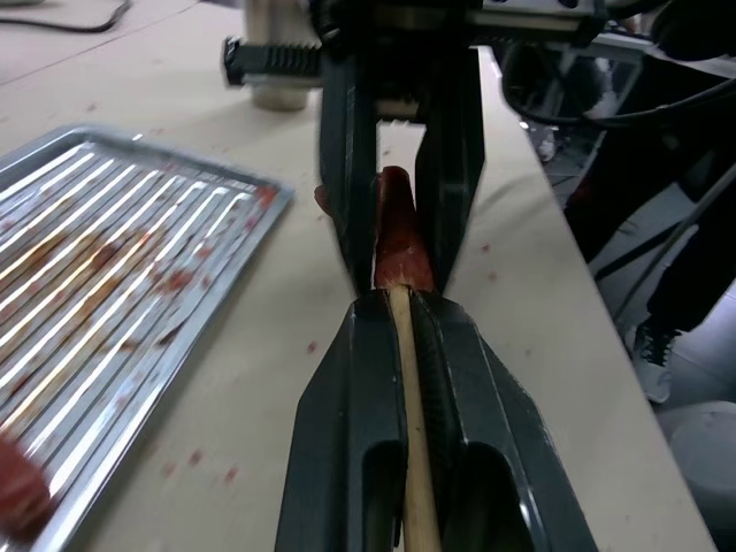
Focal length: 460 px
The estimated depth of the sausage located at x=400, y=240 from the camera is 0.12 meters.
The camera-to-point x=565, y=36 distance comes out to 0.12 meters.
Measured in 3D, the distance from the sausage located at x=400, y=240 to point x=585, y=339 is 0.14 meters.
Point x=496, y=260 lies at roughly 0.25 meters from the camera.
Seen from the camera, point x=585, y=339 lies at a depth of 0.21 meters.
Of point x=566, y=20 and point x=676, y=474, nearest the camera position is point x=566, y=20.
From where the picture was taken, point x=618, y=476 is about 0.16 meters away.
